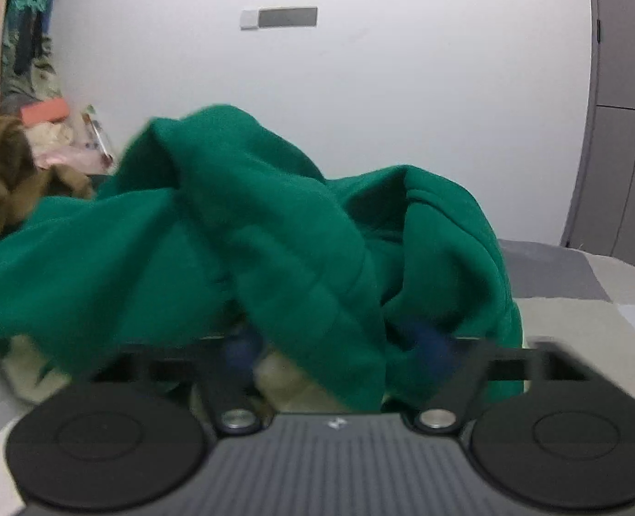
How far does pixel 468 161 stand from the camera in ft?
4.55

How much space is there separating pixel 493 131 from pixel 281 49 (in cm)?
102.5

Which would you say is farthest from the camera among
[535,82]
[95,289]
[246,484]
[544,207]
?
[544,207]

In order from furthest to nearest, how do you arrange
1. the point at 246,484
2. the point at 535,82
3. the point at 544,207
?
the point at 544,207
the point at 535,82
the point at 246,484

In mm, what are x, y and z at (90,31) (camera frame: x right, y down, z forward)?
(-1386, -1299, 1352)

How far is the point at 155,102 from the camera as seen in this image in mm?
1504

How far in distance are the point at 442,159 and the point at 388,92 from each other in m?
0.38

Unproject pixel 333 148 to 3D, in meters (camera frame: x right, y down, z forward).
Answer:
(0.070, -0.493, 1.480)

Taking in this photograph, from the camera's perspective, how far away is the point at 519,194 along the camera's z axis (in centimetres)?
139.9

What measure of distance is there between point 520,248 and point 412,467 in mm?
493

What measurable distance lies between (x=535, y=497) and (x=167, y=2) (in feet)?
6.53

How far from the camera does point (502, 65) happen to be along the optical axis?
1.17 meters

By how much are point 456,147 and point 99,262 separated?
1.50 metres

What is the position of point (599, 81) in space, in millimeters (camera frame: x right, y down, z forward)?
(1275, -794, 992)

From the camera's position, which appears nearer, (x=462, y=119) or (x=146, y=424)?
(x=146, y=424)

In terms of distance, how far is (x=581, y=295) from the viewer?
0.36 m

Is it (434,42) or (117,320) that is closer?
(117,320)

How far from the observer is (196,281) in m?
0.20

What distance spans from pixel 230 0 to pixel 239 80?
0.42 meters

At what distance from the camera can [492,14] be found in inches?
42.25

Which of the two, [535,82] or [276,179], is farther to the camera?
[535,82]

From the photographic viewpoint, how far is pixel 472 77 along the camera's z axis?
122.9 centimetres

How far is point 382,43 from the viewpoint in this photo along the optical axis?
4.083 feet
